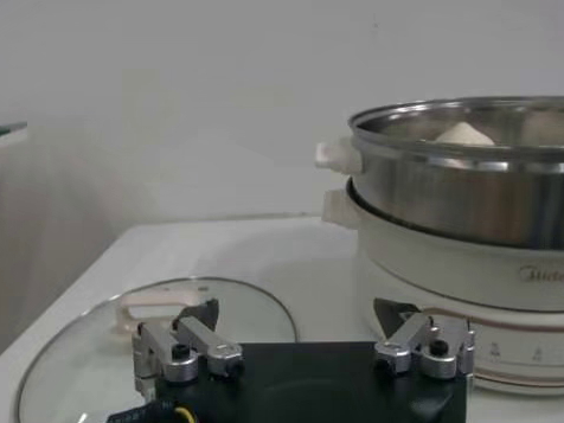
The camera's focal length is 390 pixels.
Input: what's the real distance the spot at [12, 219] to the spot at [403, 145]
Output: Roughly 31.3 in.
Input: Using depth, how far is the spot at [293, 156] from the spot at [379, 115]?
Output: I'd say 10.6 in.
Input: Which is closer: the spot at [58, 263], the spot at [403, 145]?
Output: The nearer one is the spot at [403, 145].
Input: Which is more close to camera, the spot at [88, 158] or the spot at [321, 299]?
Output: The spot at [321, 299] is closer to the camera.
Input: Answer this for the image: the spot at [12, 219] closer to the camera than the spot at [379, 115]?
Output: no
